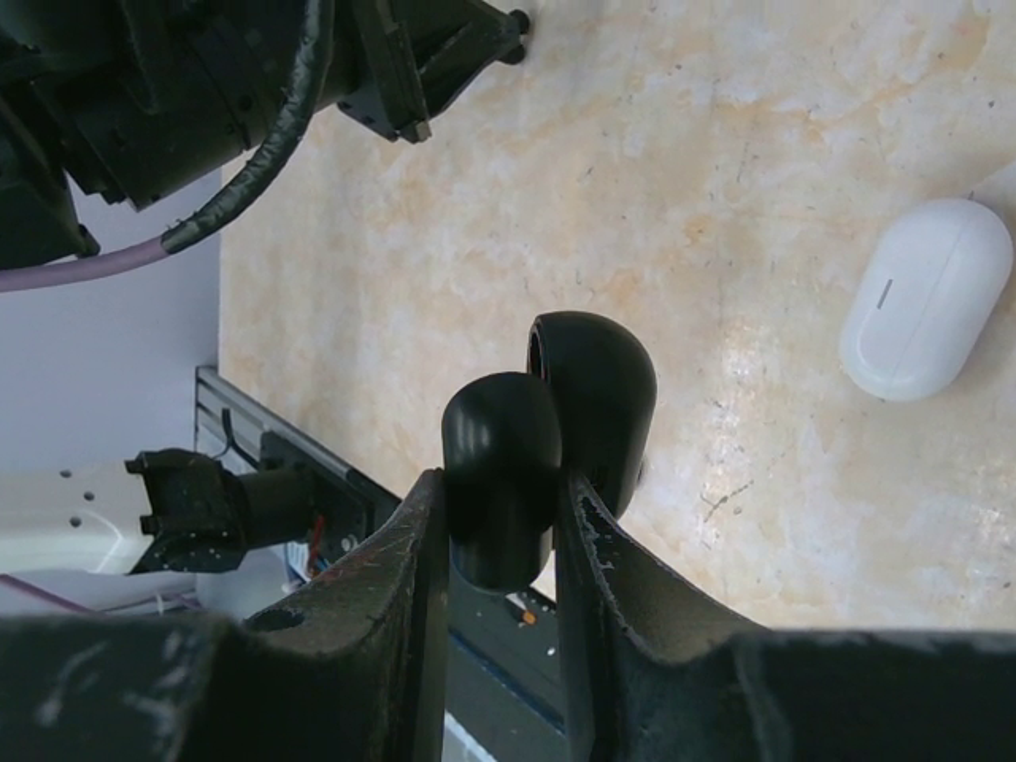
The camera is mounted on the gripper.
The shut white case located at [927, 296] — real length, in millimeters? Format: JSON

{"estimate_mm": 67}

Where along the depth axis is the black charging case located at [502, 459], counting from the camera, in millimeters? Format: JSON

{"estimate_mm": 123}

